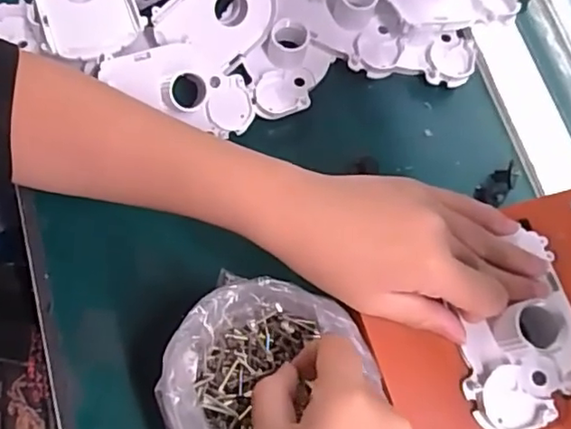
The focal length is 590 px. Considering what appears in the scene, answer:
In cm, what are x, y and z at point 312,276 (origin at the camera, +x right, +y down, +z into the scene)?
(1.3, 3.2, 31.0)

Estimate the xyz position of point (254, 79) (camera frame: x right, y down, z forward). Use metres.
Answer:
(-0.023, -0.097, 0.424)

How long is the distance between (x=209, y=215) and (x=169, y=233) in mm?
95

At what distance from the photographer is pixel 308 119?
1.397ft

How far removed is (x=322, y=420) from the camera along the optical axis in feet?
0.776

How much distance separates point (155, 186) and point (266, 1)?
0.180 m

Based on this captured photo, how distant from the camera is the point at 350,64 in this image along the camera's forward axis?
1.403 ft

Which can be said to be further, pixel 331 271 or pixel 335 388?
pixel 331 271

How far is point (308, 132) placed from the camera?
0.425 m

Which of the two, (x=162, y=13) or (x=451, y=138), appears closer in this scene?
(x=162, y=13)

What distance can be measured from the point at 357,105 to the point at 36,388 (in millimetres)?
289

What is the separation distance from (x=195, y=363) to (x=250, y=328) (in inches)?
1.33

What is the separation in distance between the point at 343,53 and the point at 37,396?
1.018ft

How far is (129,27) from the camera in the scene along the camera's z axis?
0.387 m

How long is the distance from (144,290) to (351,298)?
15.0 cm

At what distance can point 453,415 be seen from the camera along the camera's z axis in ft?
1.039

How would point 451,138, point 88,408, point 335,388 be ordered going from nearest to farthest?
point 335,388 → point 88,408 → point 451,138

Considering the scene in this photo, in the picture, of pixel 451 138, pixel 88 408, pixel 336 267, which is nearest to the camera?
pixel 336 267

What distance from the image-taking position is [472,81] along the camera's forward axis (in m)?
0.463

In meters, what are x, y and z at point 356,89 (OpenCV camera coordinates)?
(0.049, -0.089, 0.432)

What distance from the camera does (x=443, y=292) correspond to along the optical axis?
28.9 centimetres

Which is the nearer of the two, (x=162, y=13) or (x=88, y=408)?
(x=88, y=408)

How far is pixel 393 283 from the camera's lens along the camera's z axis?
29.5 centimetres
